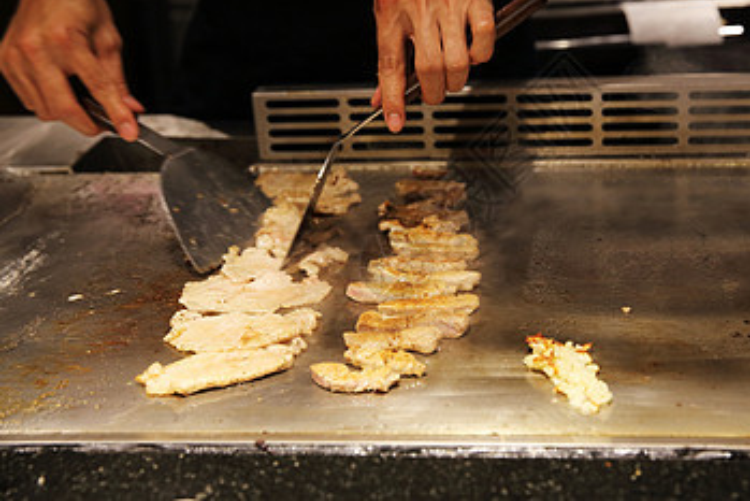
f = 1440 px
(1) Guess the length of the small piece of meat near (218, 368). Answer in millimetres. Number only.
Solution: 105
